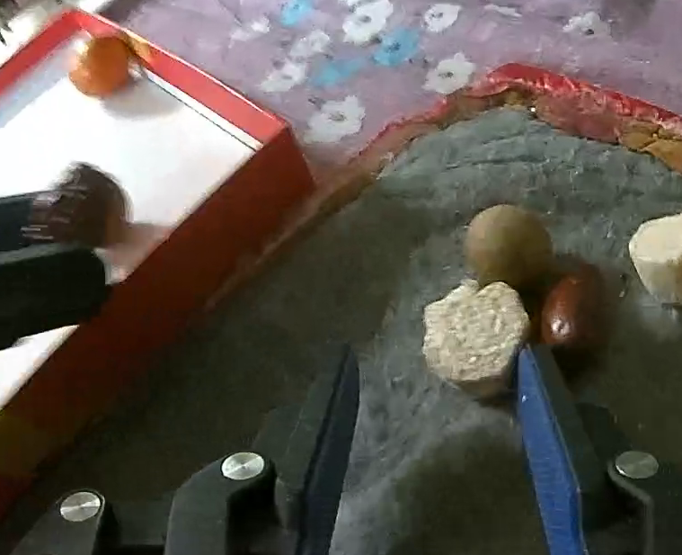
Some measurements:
- camera range to the surface at (520, 342): 12 centimetres.
- the surface at (545, 444) or the surface at (277, 273) in front: The surface at (545, 444).
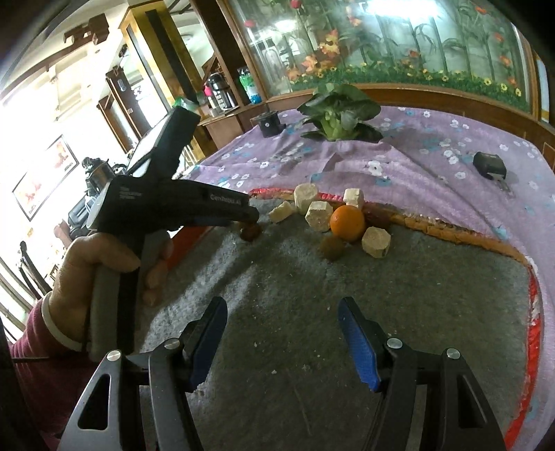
- camera range to the surface at (189, 162): 209 centimetres.
- the surface at (246, 363) or the surface at (247, 286) in front: The surface at (246, 363).
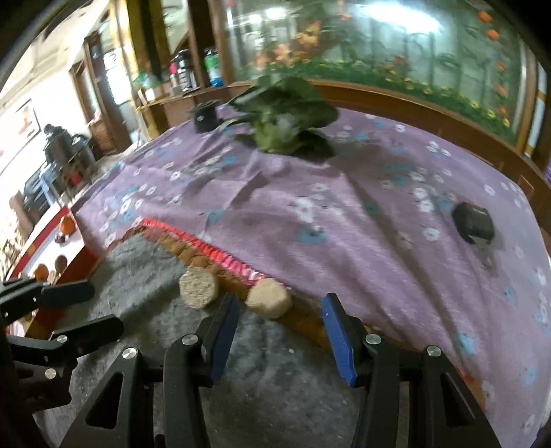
- camera range to the surface at (311, 185): 22 centimetres.
- the surface at (289, 400) or the surface at (458, 246) in front: The surface at (289, 400).
